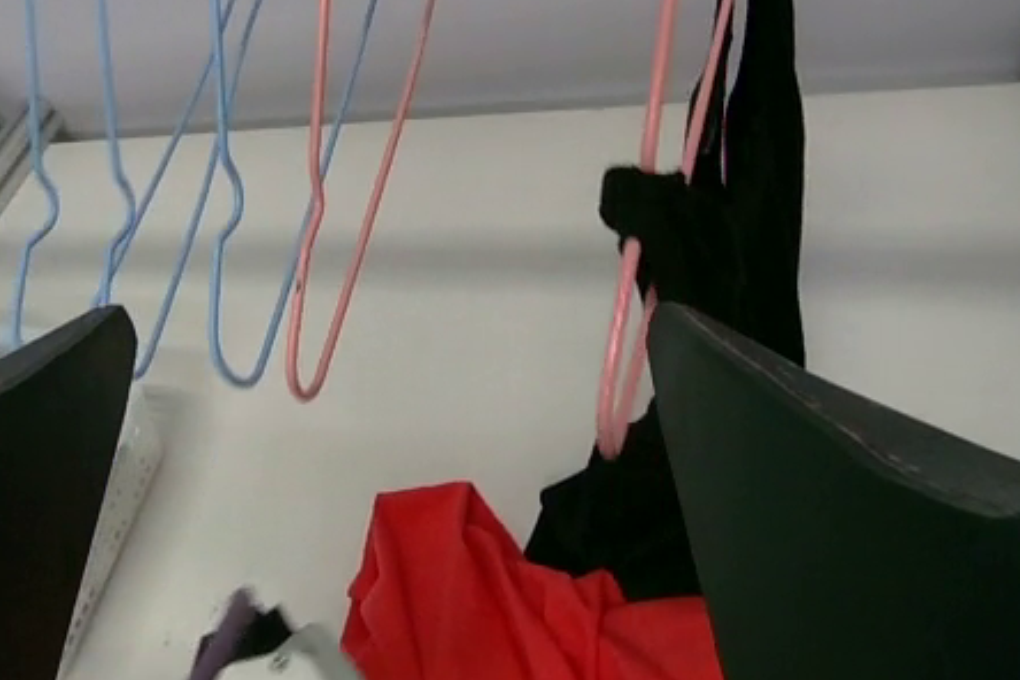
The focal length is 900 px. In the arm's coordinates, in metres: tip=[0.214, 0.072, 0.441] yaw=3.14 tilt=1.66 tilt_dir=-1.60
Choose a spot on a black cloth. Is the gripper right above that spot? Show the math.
Black cloth: at (717, 235)
Where the gripper would land: below the picture
Error right in the picture ≈ 0.074 m
Error up in the picture ≈ 0.116 m
Picture right, in the arm's axes = (cos(yaw), sin(yaw)) = (cos(3.14), sin(3.14)) = (-1.000, 0.002)
Picture up, in the arm's axes = (-sin(yaw), cos(yaw)) = (-0.002, -1.000)
Move = error right × picture right + error up × picture up = 0.074 × (-1.000, 0.002) + 0.116 × (-0.002, -1.000) = (-0.074, -0.116) m
Target = tip + move = (0.214, 0.072) + (-0.074, -0.116) = (0.140, -0.044) m
Length of the move = √((-0.074)² + (-0.116)²) = 0.138 m
Lined up (within 0.02 m)? 0.138 ≥ 0.02, so no
